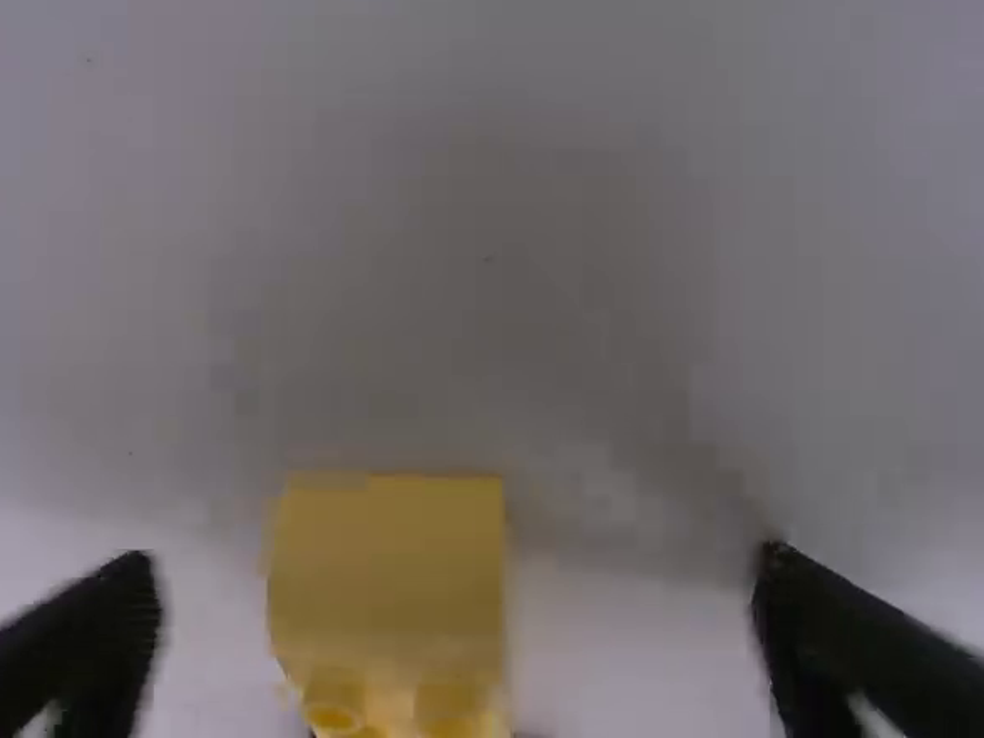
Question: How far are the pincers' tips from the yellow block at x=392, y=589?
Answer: 0.5 inches

